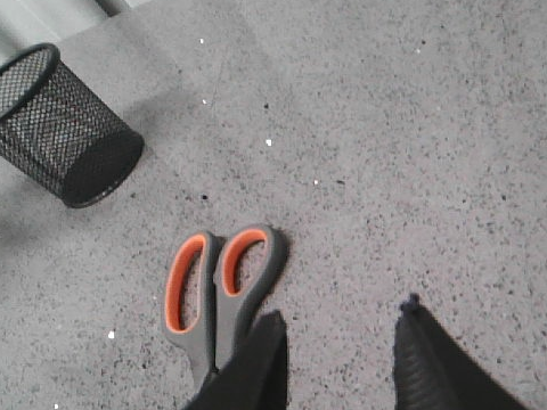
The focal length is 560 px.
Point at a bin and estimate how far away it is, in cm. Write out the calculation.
Pixel: (55, 124)
Edges: (15, 167), (94, 93)
Apparent span = sqrt((94 - 15)^2 + (167 - 93)^2) = 108 px
True span: about 8.0 cm
Depth = focal length * true span / apparent span = 560 * 8.0 / 108 = 41.5 cm
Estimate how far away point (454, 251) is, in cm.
27.2
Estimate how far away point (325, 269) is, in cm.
30.1
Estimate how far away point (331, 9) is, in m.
0.463
